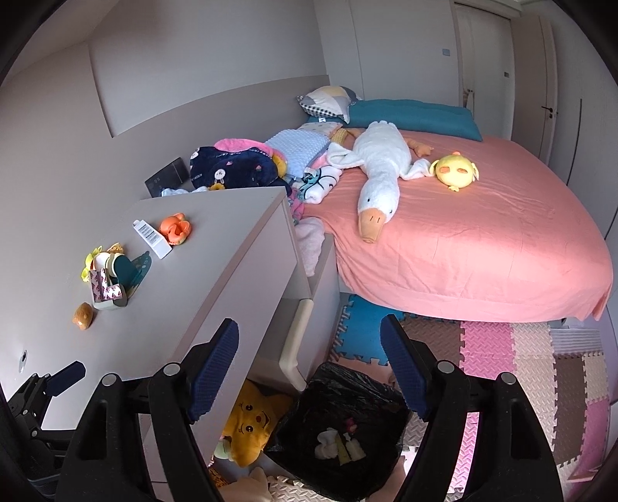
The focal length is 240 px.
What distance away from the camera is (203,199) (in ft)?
1.436

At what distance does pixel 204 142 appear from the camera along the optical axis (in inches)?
30.43

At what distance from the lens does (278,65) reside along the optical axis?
46.10 inches

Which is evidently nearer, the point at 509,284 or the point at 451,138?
the point at 509,284

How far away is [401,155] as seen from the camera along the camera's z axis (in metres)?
0.898

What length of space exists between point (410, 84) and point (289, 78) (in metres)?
1.594

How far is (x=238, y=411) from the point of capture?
0.682m

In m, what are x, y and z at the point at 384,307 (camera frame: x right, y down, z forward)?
(0.345, 0.221, 1.047)

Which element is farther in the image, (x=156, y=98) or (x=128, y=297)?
(x=156, y=98)

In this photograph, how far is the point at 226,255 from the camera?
0.294 metres

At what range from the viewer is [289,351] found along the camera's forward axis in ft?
1.702

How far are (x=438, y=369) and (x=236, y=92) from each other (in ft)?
4.002

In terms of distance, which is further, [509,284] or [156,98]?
[509,284]

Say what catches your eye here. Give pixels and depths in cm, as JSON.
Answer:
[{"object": "black trash bin", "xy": [348, 436], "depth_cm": 63.4}, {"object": "pink bed", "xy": [483, 232], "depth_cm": 64.8}]

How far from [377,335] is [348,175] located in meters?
0.708

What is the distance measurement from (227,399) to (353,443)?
1.922 feet

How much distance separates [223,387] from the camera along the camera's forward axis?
0.934ft

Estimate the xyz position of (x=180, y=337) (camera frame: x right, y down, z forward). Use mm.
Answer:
(-134, 81, 211)
